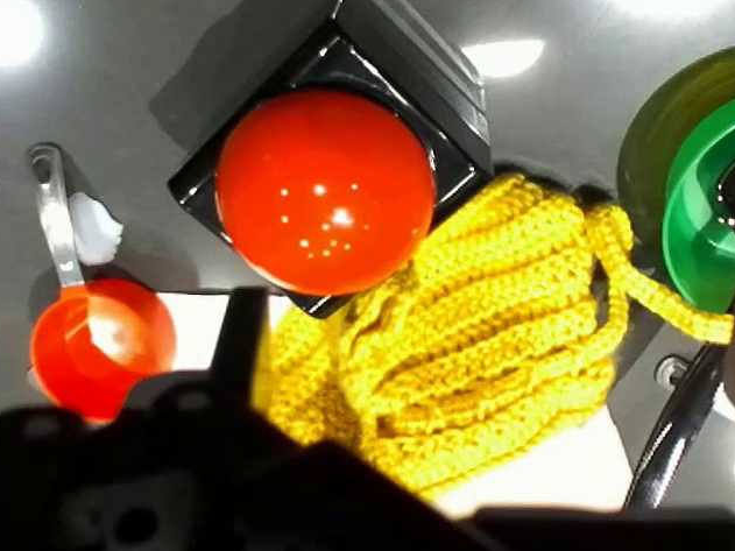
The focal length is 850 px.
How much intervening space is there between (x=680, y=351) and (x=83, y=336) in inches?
12.85

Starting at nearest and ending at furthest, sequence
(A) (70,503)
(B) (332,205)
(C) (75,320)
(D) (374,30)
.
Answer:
(A) (70,503) → (B) (332,205) → (D) (374,30) → (C) (75,320)

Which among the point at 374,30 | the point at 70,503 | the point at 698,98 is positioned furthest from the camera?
the point at 698,98

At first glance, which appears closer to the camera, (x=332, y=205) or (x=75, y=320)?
(x=332, y=205)

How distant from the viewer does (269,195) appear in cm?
32.5

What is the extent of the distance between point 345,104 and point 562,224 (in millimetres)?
136

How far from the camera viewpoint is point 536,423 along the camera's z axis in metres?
0.411

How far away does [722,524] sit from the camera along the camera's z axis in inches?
3.85

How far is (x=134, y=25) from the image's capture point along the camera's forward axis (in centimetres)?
40.1

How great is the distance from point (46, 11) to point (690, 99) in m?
0.307

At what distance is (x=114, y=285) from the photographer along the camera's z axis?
1.506 ft

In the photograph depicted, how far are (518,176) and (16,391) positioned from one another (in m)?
0.335

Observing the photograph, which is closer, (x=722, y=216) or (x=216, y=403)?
(x=216, y=403)

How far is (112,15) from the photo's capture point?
0.400 metres

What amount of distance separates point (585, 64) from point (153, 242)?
0.243 m

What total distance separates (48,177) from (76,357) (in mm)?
101

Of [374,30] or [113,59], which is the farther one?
[113,59]

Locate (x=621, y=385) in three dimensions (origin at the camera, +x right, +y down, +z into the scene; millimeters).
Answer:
(142, 61, 487)

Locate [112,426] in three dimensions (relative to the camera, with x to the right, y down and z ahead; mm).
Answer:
(-35, 21, 117)

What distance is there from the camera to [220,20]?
15.65 inches

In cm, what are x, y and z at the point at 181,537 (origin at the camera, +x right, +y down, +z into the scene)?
(-2.5, 3.5, 11.7)

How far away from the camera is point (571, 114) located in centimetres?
40.9

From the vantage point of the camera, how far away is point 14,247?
1.555 ft
